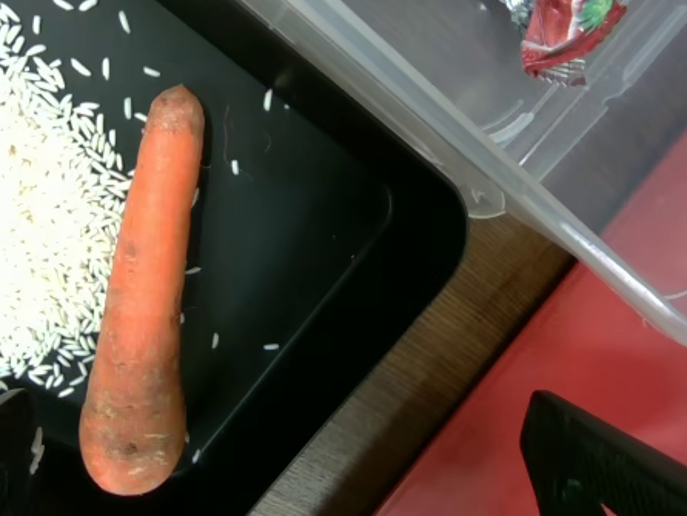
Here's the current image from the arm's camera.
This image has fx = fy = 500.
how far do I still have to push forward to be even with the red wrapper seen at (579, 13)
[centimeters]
10.2 centimeters in the pointing direction.
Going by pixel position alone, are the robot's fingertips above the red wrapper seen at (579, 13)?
Nope.
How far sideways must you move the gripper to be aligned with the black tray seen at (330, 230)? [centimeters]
Around 1.8 centimeters right.
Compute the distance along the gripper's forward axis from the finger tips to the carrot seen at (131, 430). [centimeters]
Close to 5.3 centimeters.
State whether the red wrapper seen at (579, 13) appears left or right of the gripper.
Right!
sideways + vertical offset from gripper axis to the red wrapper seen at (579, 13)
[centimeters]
The gripper should go 9.4 centimeters right and 6.8 centimeters up.
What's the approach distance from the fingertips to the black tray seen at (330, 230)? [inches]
Looks like 4.2 inches.
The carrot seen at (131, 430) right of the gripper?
nope
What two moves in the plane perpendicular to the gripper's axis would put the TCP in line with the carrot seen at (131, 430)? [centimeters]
Aligning the claw with the carrot seen at (131, 430) in the tool frame takes 5.2 centimeters left and 6.1 centimeters down.
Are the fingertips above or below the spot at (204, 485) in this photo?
The fingertips appear above the spot at (204, 485) in the photo.
